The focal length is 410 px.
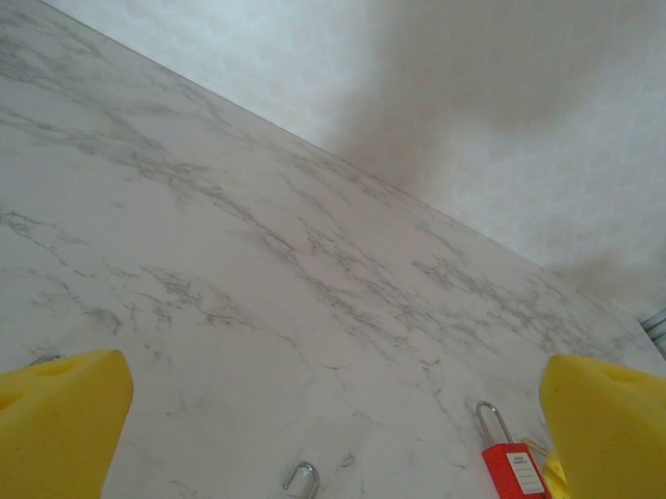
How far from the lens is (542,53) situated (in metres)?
0.500

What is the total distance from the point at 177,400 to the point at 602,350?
61.8 cm

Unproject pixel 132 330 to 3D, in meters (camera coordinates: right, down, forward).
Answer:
(-0.132, 0.055, 0.269)

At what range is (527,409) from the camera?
421mm

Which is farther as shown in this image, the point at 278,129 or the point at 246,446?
the point at 278,129

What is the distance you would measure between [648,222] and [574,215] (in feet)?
0.397

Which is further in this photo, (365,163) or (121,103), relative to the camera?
(365,163)

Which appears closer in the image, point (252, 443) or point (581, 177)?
point (252, 443)

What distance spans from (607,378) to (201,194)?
373mm

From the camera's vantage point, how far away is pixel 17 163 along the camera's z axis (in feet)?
1.027

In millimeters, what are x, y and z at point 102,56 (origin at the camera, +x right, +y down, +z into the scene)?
(-271, -227, 477)

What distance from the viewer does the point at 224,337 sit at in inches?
11.79

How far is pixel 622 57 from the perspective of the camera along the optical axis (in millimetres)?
497

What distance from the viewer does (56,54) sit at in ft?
1.431

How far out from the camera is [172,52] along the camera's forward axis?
0.525m

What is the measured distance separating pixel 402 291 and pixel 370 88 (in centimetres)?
27.6

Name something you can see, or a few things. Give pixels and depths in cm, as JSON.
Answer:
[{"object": "red padlock", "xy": [512, 471], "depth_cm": 32.3}]

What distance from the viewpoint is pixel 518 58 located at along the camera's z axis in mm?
505
